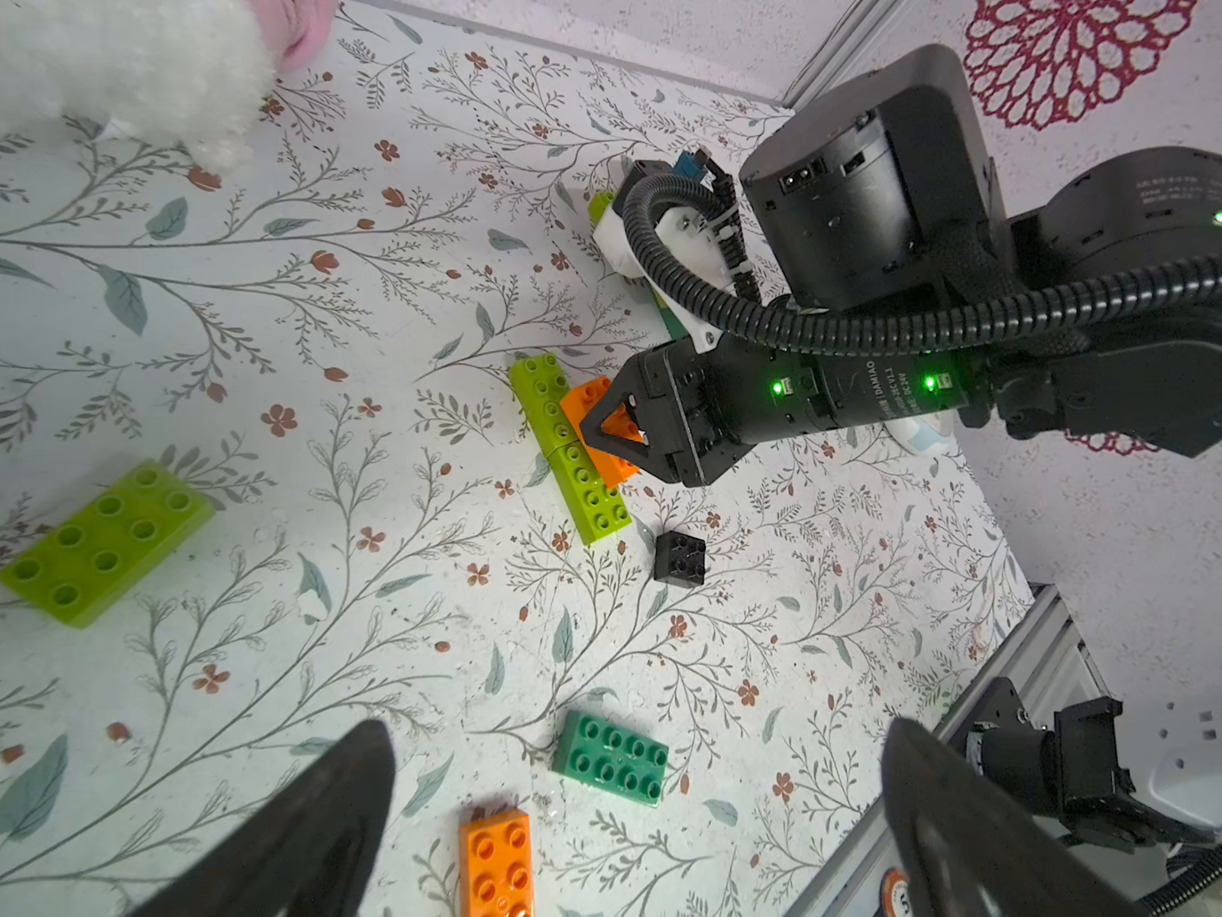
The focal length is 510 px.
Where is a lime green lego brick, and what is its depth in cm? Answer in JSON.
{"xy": [93, 558], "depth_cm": 21.7}
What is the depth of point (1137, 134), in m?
0.542
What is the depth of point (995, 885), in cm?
6.6
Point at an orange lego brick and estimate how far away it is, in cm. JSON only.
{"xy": [495, 873], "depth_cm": 25.1}
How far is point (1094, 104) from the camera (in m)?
0.562
